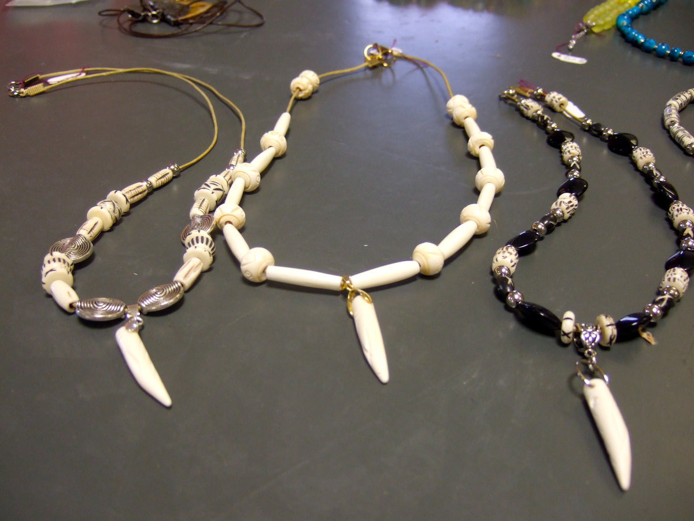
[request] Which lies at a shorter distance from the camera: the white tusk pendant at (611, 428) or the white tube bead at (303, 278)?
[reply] The white tusk pendant
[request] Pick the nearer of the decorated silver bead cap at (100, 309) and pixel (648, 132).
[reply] The decorated silver bead cap at (100, 309)
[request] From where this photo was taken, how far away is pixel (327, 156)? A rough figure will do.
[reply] 399 millimetres
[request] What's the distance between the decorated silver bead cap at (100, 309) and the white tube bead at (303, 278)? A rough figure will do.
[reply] 87 millimetres
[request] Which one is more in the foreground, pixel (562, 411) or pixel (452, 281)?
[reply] Pixel (562, 411)
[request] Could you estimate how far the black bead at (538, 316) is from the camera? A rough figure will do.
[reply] 298 millimetres
